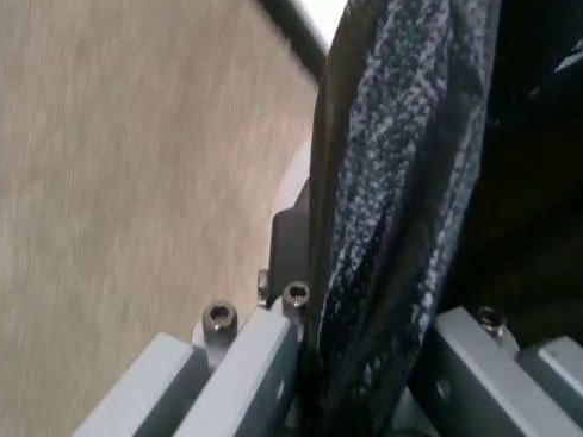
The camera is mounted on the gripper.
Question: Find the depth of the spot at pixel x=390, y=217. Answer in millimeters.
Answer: roughly 80 mm

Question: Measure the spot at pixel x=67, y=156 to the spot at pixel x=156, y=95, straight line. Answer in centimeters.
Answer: roughly 11 cm

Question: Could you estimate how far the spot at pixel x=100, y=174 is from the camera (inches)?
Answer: roughly 15 in

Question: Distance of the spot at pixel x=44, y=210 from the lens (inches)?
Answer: roughly 13 in

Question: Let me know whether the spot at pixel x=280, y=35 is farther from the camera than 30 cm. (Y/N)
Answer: Y

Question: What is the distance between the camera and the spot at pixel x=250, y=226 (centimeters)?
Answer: roughly 53 cm

